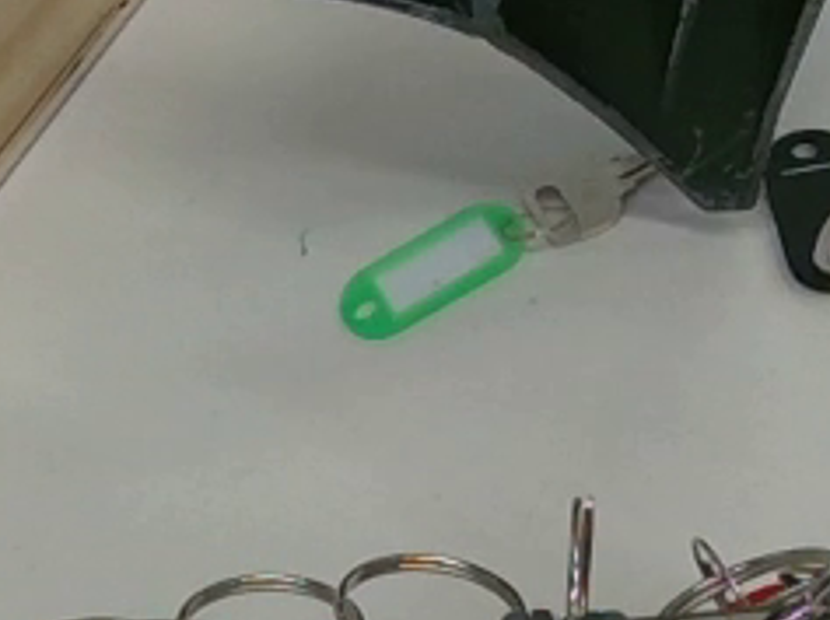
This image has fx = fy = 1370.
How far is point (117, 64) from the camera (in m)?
0.405
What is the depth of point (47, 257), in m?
0.365
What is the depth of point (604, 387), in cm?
29.6
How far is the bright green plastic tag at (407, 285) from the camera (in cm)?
32.4
